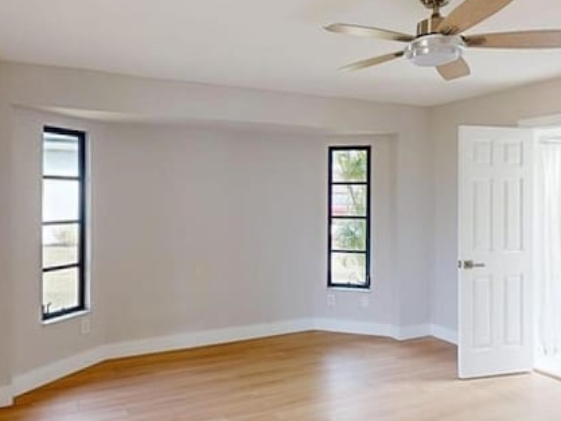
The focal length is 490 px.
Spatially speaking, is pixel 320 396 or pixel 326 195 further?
pixel 326 195

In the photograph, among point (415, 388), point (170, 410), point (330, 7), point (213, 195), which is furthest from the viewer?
point (213, 195)

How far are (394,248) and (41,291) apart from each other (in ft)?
12.0

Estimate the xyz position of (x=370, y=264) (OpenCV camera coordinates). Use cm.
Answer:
(100, 60, 568)

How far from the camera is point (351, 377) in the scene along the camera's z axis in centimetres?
428

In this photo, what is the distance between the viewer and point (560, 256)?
17.0 feet

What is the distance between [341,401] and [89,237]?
253 centimetres

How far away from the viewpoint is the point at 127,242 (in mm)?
4564

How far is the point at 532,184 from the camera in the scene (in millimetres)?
4629

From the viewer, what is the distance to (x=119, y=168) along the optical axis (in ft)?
14.7

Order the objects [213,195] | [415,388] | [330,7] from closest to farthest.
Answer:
[330,7] → [415,388] → [213,195]

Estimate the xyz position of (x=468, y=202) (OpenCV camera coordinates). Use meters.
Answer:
(1.61, -0.07, 4.40)

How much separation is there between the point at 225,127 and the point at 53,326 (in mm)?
2414

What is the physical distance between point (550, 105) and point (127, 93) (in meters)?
3.59

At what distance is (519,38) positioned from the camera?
2367 mm

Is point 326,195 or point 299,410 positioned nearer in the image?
point 299,410

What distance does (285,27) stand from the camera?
9.41ft

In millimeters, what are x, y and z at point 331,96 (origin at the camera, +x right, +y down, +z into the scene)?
(498, -1142, 4900)

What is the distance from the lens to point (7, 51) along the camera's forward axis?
125 inches

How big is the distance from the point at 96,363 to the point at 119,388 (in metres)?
0.66

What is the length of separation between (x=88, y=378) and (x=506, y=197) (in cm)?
396

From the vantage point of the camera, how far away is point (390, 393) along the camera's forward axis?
396cm

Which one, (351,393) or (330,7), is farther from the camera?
(351,393)
